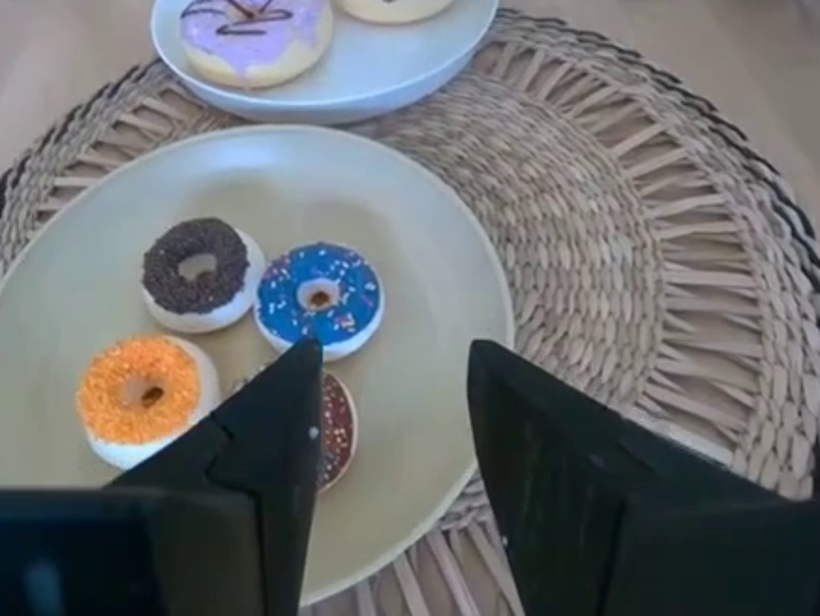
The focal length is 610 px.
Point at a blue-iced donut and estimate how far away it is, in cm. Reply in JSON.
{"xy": [319, 288], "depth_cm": 23.0}
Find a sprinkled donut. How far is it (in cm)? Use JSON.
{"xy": [147, 395], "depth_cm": 22.0}
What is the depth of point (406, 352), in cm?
23.2
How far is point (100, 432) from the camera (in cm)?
20.4
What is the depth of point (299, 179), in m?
0.275
